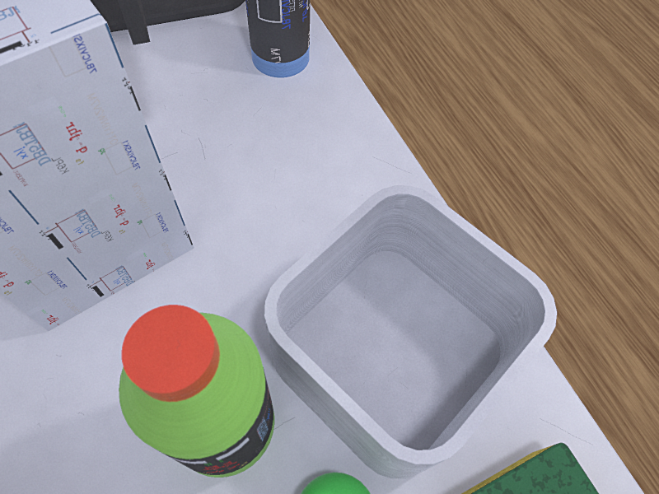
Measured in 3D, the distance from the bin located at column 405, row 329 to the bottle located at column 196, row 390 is 17.1 cm.
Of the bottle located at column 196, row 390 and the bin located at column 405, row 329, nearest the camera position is the bottle.
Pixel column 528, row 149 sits 124.7 cm from the camera.
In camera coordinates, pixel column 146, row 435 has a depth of 19.9 cm.
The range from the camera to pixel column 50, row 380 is 30.5 cm.
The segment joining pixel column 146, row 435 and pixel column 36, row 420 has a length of 13.6 cm.
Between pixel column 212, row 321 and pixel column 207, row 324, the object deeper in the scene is pixel column 212, row 321.
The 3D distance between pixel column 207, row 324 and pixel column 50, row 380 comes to 17.8 cm.
